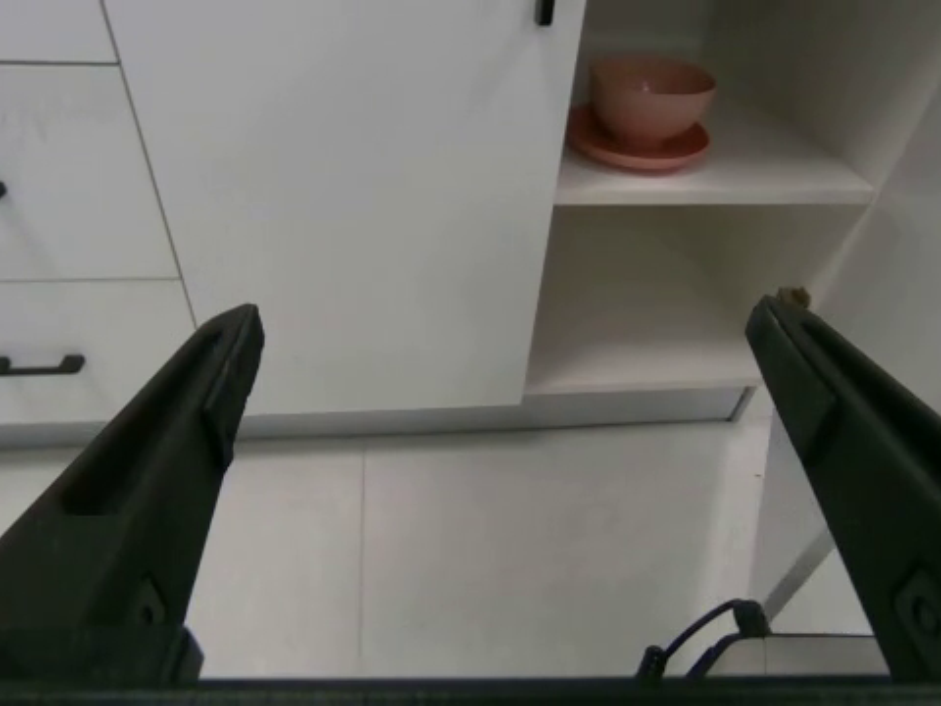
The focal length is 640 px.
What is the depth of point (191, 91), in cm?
54.5
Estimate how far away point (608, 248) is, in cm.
105.2
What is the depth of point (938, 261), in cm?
63.7
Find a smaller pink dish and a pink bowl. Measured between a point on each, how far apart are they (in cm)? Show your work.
Smaller pink dish: pixel (655, 159), depth ≈ 68.7 cm
Pink bowl: pixel (634, 114), depth ≈ 69.7 cm
Offset across the image ≈ 5.6 cm
Depth offset = 69.7 − 68.7 = 1.0 cm
Straight-line distance = √(offset across the image² + depth offset²) = √(5.6² + 1.0²) = 5.7 cm
